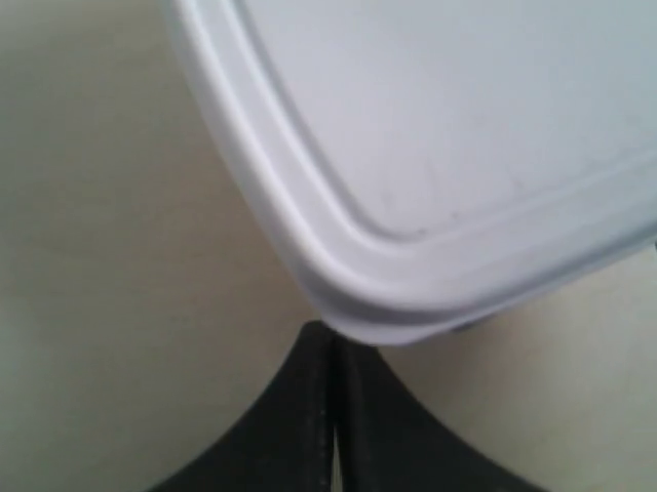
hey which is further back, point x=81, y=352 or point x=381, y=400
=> point x=81, y=352
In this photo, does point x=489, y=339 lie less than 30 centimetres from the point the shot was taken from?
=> yes
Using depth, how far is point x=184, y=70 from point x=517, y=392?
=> 14.7 centimetres
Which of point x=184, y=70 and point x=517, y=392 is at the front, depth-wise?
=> point x=517, y=392
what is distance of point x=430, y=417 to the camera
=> 7.7 centimetres
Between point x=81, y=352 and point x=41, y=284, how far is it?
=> 2.4 centimetres
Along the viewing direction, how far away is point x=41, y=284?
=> 15.1 centimetres
